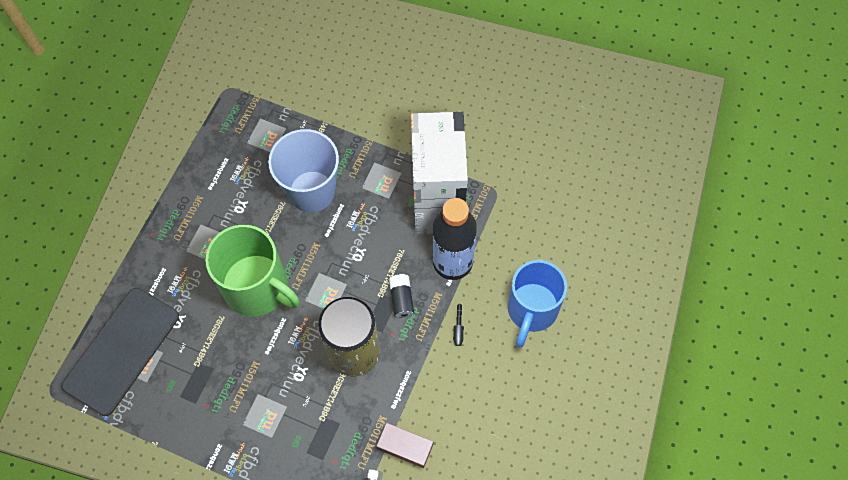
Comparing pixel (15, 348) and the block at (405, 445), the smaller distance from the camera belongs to the block at (405, 445).
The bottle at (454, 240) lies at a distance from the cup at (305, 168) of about twenty-seven centimetres.
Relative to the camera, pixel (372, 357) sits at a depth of one hundred twenty centimetres.
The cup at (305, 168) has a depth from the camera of one hundred thirty-four centimetres.
